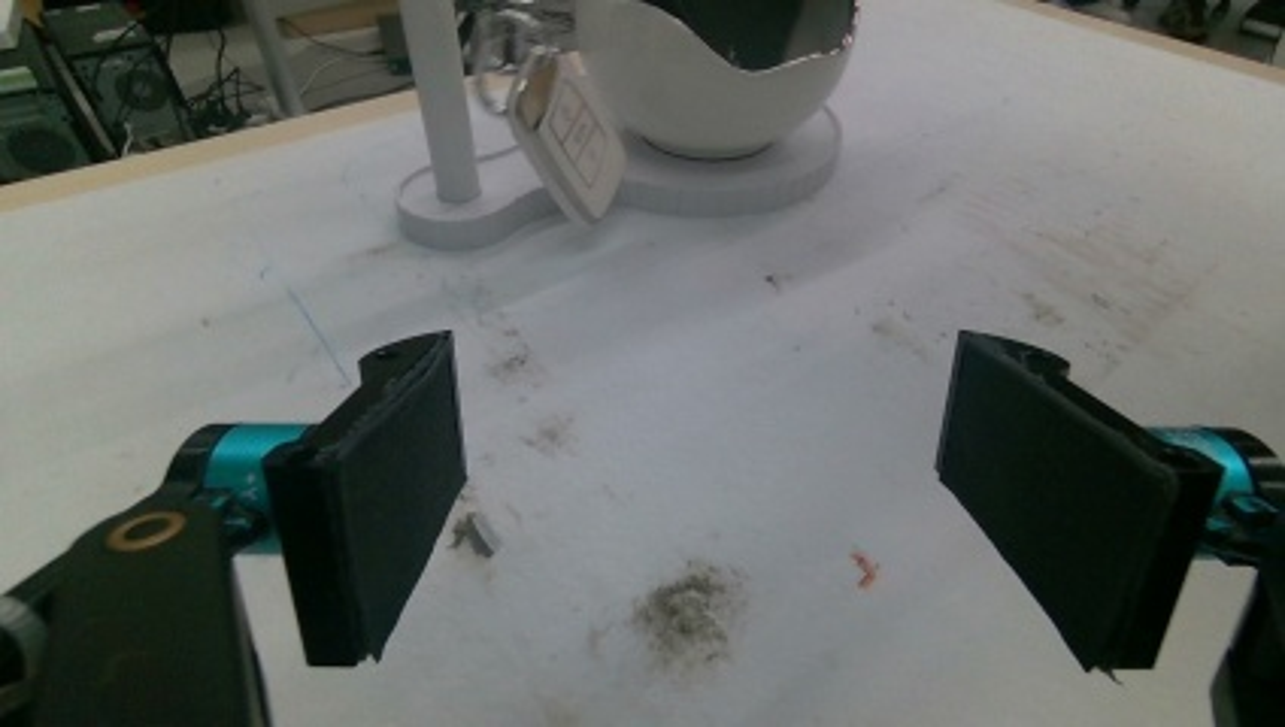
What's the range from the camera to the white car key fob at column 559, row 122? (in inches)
Close to 10.7 in.
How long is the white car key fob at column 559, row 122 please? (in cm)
Approximately 6.8 cm.
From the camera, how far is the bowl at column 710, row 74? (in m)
Somewhere near 0.276 m.
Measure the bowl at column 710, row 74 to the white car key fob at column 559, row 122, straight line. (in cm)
I'd say 6.7 cm.
